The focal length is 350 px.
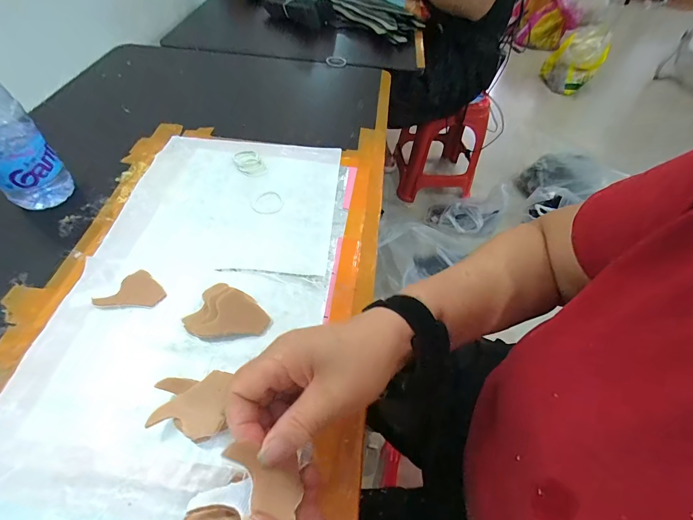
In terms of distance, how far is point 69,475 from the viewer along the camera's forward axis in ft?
0.912

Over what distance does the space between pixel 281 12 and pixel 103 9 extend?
21.83 inches

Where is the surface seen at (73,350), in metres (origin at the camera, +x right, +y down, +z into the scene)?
(-0.263, 0.087, 0.339)

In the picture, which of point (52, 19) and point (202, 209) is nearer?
point (202, 209)

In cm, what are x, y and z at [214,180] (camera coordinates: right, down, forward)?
(-18.5, -11.1, 49.4)

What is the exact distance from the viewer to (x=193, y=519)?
0.192 metres

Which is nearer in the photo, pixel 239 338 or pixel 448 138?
pixel 239 338

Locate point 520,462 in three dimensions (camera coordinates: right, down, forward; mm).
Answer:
(118, 137, 239)

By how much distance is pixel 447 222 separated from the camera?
1.381 meters

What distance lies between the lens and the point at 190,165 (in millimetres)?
517

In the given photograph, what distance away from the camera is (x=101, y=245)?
412mm

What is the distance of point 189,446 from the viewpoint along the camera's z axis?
0.967 ft

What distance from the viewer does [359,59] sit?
2.992ft

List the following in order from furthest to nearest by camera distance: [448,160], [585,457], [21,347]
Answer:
[448,160]
[21,347]
[585,457]

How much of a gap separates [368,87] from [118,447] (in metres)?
0.754

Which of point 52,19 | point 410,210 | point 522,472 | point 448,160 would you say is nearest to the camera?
point 522,472

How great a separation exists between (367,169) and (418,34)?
58.3cm

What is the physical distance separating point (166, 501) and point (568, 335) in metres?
0.323

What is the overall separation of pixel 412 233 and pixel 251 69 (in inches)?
27.62

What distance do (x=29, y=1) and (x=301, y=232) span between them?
1.149m

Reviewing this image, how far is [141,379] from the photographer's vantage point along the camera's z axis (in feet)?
1.065

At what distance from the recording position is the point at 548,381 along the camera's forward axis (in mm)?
240

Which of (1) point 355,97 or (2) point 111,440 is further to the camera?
(1) point 355,97
